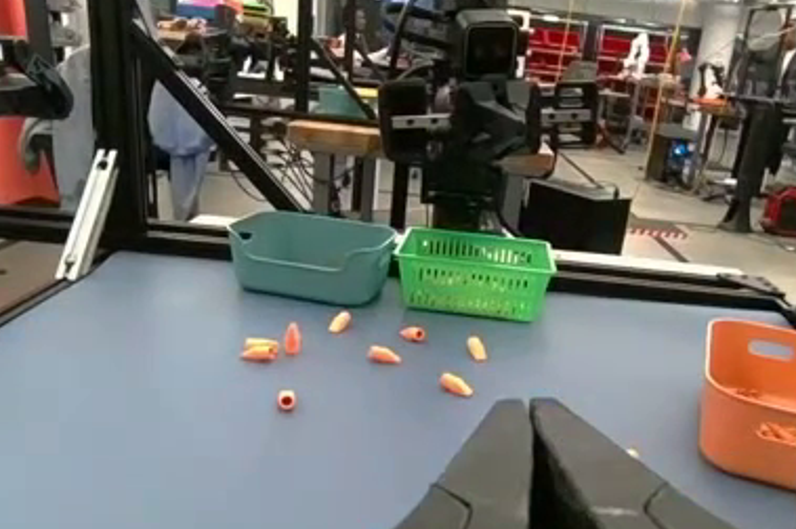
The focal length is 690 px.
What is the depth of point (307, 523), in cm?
35.3
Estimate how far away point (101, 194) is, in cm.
69.1
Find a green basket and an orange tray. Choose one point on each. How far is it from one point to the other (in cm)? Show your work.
Green basket: at (477, 276), depth ≈ 64.6 cm
Orange tray: at (778, 368), depth ≈ 54.3 cm
Gap in the image plane ≈ 25.0 cm
Depth gap = 64.6 - 54.3 = 10.3 cm
Straight-line distance = sqrt(gap in the image plane^2 + depth gap^2) = sqrt(25.0^2 + 10.3^2) = 27.0 cm
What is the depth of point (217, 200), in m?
2.838
